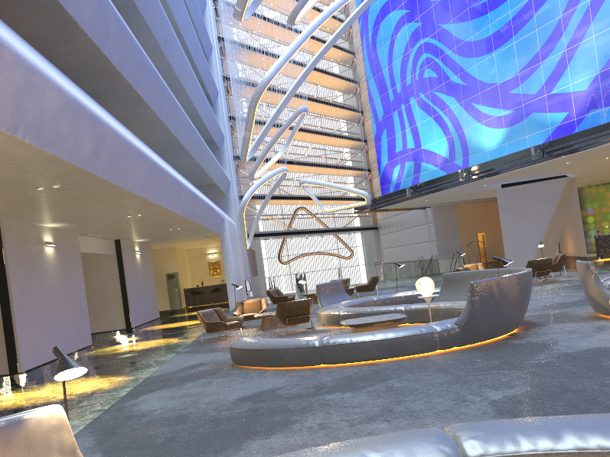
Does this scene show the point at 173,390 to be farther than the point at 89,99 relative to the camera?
No

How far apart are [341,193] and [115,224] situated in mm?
36694

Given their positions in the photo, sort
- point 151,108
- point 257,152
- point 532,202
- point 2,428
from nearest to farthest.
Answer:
point 2,428 → point 151,108 → point 532,202 → point 257,152

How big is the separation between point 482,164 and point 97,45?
1934 centimetres

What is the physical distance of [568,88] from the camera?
25509 mm

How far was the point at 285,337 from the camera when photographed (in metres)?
15.0

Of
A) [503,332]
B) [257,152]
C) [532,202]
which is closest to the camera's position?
[503,332]

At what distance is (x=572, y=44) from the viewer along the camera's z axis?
2509 centimetres

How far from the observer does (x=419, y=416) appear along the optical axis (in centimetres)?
638

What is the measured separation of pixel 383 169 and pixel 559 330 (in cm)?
3021

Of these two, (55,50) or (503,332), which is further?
(55,50)

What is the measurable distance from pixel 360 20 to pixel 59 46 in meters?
29.8

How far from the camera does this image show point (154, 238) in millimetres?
28334

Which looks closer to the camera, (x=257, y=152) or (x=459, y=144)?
(x=459, y=144)

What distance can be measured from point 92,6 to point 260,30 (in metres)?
41.0

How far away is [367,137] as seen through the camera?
59669 mm

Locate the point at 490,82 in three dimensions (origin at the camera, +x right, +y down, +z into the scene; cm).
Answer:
(798, -631, 2991)

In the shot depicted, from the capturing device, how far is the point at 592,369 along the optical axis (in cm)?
752

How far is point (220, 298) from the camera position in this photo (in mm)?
37964

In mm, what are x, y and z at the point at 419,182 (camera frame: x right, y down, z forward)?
(6081, -2457, 36637)

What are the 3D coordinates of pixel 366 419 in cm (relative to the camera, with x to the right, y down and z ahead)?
(60, 185, 651)

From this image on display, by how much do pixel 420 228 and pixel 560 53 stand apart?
2374 centimetres

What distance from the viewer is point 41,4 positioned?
39.5 ft
